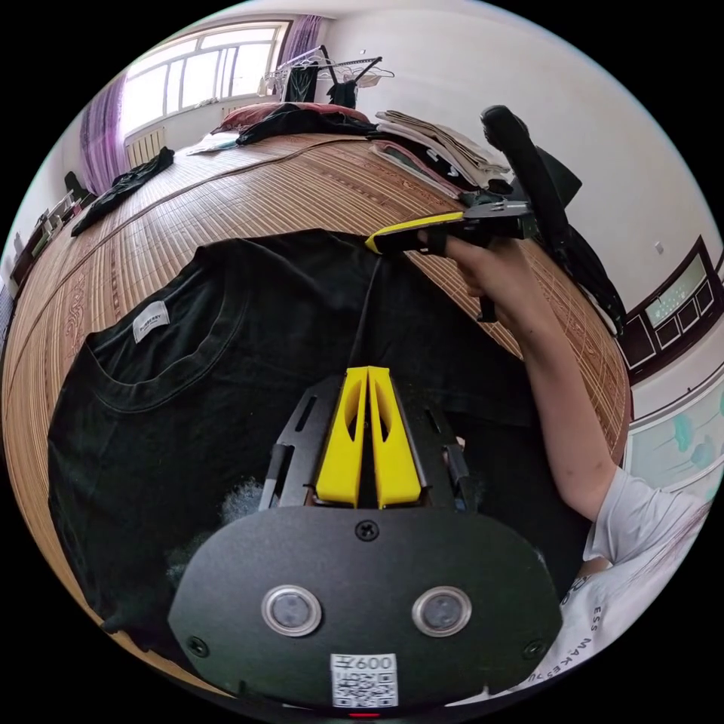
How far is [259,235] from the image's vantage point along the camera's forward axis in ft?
0.875

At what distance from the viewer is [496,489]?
20.3cm

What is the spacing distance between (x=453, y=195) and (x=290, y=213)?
17.47 inches

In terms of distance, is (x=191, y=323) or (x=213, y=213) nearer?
(x=191, y=323)

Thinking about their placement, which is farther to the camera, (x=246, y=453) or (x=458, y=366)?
(x=458, y=366)

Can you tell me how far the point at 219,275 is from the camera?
0.717 ft

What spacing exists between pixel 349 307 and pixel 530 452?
31.2 cm

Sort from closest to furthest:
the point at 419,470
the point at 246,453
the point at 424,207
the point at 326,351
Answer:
the point at 419,470 < the point at 246,453 < the point at 326,351 < the point at 424,207

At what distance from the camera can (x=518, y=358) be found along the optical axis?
0.889ft

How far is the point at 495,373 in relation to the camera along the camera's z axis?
253mm

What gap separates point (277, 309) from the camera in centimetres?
22.5

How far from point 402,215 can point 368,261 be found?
19.5 cm

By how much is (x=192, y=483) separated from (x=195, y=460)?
2.4 centimetres

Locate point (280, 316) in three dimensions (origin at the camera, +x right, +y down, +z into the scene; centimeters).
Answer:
(-9.8, -5.9, 22.3)

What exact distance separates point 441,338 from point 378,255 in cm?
15.1

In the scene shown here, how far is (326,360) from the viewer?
219 millimetres

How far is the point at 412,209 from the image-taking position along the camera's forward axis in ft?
1.224

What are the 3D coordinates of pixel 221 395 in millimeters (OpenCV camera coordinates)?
(-144, 26, 179)

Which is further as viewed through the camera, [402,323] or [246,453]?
[402,323]

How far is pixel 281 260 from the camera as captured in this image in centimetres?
23.9

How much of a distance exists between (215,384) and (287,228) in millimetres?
265

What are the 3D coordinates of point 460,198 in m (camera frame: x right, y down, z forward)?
(0.259, -0.471, 0.441)

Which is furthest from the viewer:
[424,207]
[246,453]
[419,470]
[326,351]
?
[424,207]
